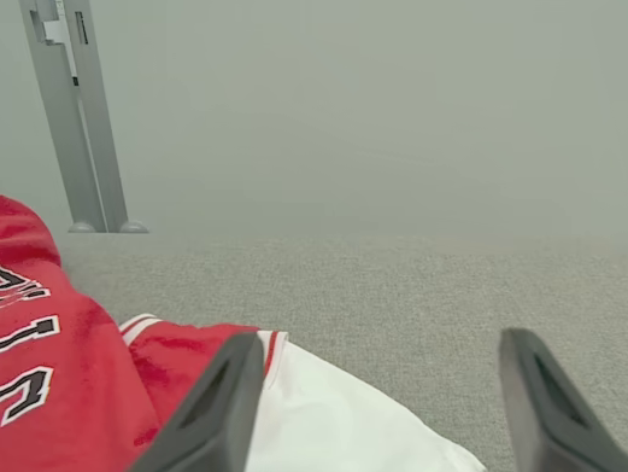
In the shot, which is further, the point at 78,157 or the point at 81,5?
the point at 78,157

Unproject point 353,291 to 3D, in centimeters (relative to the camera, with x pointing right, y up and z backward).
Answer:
(2.7, -3.8, -39.3)

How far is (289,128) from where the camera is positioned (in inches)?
31.13

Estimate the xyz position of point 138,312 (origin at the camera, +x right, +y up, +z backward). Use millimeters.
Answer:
(-106, -47, -365)

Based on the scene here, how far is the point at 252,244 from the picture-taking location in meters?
0.472

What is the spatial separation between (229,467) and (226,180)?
0.752 metres

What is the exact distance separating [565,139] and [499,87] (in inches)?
4.78

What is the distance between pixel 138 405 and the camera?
0.244m

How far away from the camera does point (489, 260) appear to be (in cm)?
44.0

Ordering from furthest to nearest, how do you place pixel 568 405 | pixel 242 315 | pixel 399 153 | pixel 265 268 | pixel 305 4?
pixel 399 153
pixel 305 4
pixel 265 268
pixel 242 315
pixel 568 405

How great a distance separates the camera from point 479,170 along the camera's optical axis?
2.674 ft

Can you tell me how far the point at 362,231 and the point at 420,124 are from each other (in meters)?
0.167

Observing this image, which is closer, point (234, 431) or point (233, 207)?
point (234, 431)

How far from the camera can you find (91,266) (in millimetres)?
427

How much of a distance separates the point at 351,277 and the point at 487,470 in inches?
7.40

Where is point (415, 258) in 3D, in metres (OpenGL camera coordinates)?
(0.076, -0.018, -0.442)

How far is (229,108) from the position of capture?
30.75 inches

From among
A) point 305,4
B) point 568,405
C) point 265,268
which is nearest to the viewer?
point 568,405

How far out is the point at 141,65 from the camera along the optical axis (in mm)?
762

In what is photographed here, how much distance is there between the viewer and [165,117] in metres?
0.788

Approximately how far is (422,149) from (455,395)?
1.808 ft

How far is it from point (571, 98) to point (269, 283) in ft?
1.852

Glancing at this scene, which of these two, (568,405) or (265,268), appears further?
(265,268)
